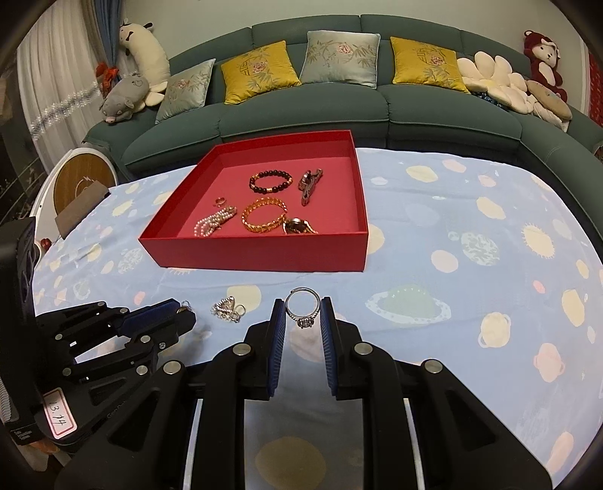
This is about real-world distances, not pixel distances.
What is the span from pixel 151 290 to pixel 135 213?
0.23 m

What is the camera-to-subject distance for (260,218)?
0.28m

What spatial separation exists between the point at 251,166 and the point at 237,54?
4.488 ft

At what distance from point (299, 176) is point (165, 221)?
20.2 cm

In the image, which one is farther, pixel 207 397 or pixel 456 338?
pixel 456 338

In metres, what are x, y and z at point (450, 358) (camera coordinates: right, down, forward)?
(0.114, 0.087, 0.134)

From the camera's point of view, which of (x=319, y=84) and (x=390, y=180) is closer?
(x=390, y=180)

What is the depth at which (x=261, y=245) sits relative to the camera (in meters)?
0.19

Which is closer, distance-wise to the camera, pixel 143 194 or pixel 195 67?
pixel 143 194

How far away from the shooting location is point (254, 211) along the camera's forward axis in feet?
0.96

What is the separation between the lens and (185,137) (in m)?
0.90

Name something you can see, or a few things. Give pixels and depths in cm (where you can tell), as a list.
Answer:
- green sofa [339,109]: 76.5 cm
- light blue patterned cloth [471,264]: 18.8 cm
- silver ring [303,306]

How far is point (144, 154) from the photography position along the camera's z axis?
0.96m

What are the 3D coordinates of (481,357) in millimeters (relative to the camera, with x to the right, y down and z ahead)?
(142, 90, 126)

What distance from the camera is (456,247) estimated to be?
0.676 feet

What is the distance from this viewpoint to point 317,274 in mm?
211

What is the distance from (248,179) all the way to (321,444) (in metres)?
0.35

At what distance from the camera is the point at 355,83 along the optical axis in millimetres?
950
